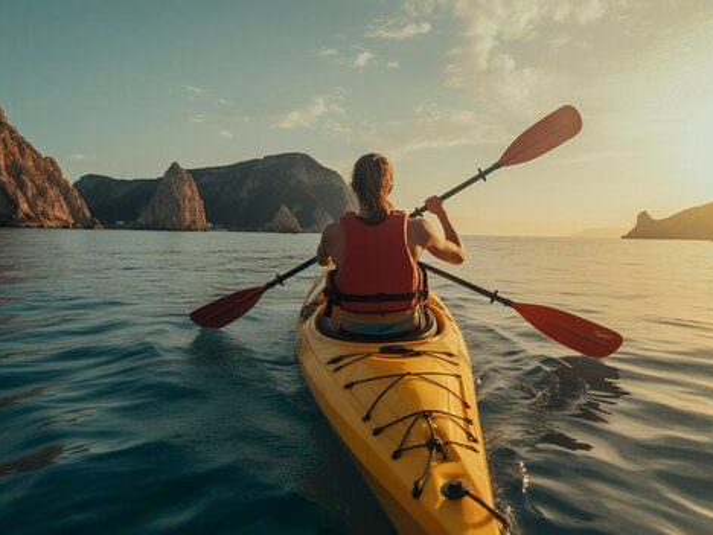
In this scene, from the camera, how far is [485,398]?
497 cm

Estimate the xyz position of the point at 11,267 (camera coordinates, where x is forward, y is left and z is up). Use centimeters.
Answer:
(1732, 1194, 0)

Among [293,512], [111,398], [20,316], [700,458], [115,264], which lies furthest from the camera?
[115,264]

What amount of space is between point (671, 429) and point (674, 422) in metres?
0.18

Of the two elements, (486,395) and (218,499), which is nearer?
(218,499)

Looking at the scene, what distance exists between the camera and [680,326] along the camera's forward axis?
8.49 meters

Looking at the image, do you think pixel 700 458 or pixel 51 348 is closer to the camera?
pixel 700 458

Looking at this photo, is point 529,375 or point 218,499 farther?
point 529,375

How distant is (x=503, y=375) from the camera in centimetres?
582

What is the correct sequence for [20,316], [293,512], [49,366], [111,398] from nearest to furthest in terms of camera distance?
[293,512] < [111,398] < [49,366] < [20,316]

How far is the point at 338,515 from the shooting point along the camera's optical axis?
2928 mm

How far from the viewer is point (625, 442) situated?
3.83 meters

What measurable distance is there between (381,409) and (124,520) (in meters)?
1.71

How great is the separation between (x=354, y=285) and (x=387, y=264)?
0.40m

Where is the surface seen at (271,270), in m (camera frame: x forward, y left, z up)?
(21.57, 3.80, -0.14)

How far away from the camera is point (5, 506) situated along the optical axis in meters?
3.07

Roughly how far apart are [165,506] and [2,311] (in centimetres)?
844

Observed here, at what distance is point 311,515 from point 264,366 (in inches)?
143

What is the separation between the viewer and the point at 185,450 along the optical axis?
3.84 metres

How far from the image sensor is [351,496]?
10.4ft

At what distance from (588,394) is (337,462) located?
3181 mm

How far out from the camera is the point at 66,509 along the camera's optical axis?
9.97ft

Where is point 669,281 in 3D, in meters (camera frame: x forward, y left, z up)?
(17.04, -12.47, -0.55)
